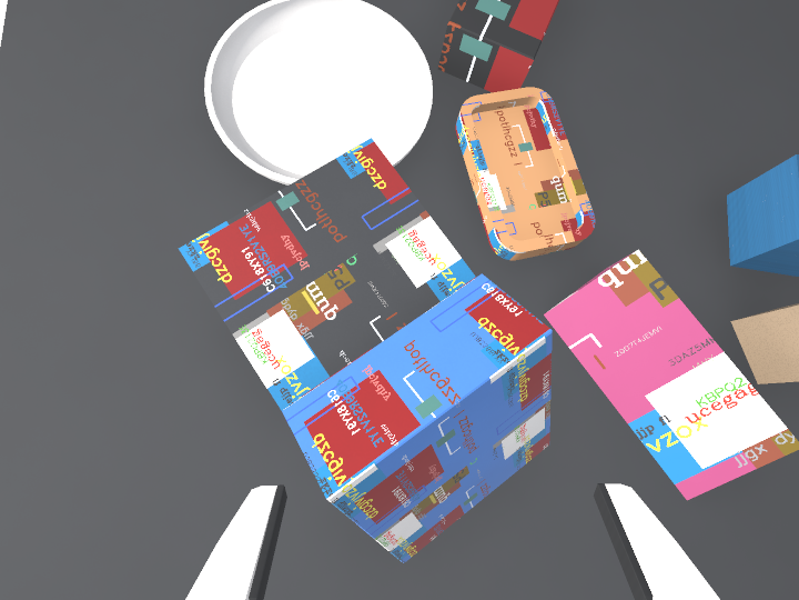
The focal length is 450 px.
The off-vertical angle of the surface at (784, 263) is 0 deg.
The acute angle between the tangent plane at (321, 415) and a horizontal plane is 32 deg.
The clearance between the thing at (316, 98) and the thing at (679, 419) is 5 inches.
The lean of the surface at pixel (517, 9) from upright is 90 deg.
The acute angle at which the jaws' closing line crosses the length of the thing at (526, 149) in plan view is 77 deg.
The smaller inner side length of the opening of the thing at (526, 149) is 2 inches.
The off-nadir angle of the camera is 14 deg.
